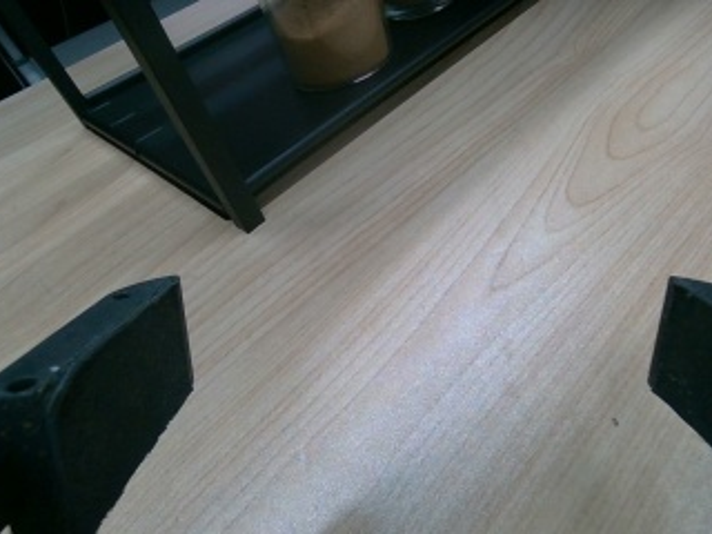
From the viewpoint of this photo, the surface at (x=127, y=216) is 217 millimetres away.
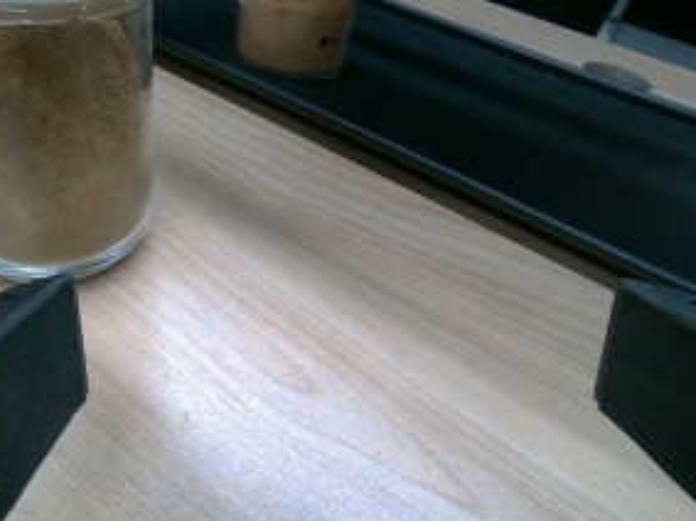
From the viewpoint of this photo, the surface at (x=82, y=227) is 128 millimetres away.
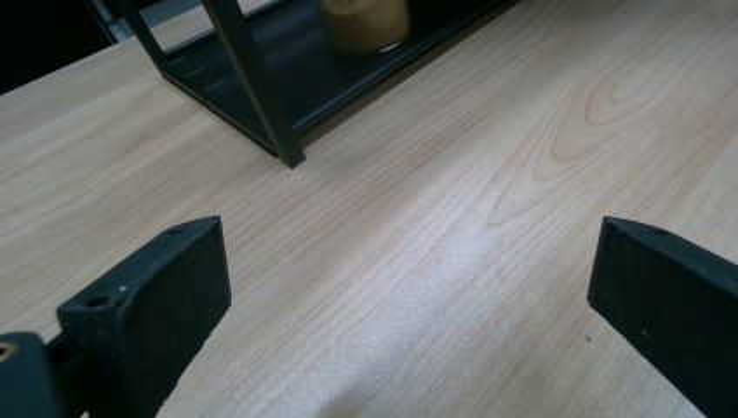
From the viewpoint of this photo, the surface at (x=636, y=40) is 205 millimetres away.
